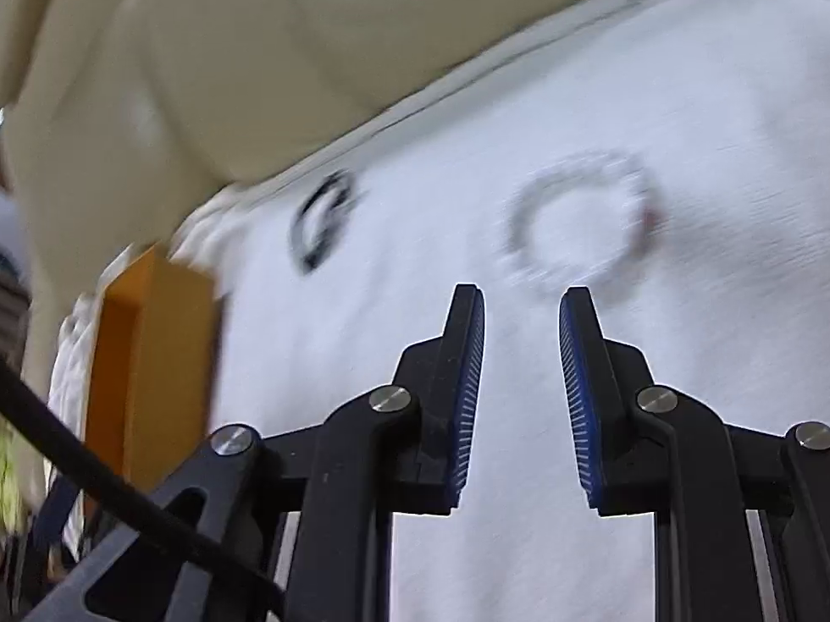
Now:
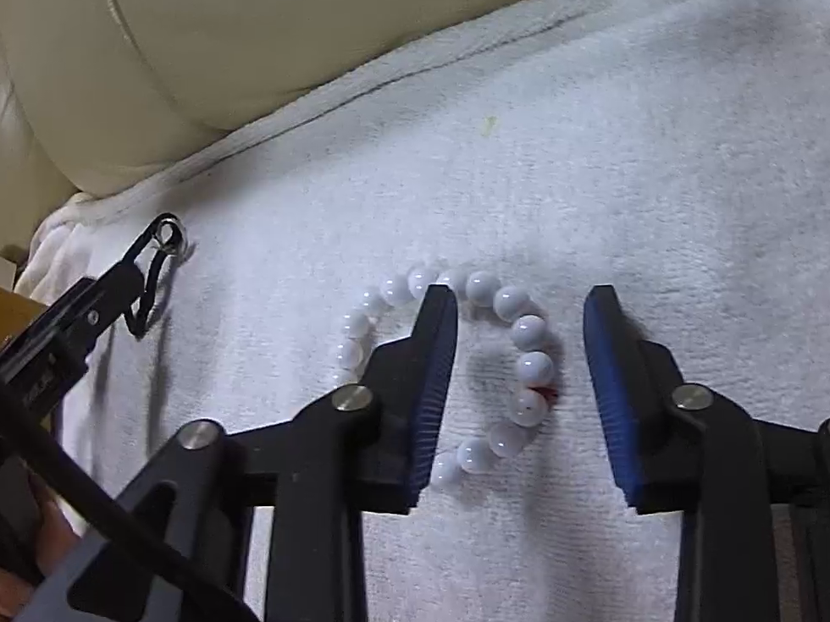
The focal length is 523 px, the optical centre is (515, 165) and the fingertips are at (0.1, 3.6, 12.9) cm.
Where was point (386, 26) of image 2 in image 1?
[510, 14]
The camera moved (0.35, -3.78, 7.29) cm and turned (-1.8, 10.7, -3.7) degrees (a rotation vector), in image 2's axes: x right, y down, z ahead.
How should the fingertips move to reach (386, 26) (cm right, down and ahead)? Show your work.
Same point in image 1: (510, 14)
Lens distortion: too large to triangulate
Estimated depth ≈ 19.5 cm
Right of the camera ≈ -5.1 cm
Down from the camera ≈ -5.5 cm
Offset = (right, down, depth) - fingertips = (-5.1, -5.5, 19.5) - (0.1, 3.6, 12.9) = (-5.2, -9.1, 6.6) cm
Between the fingers? no
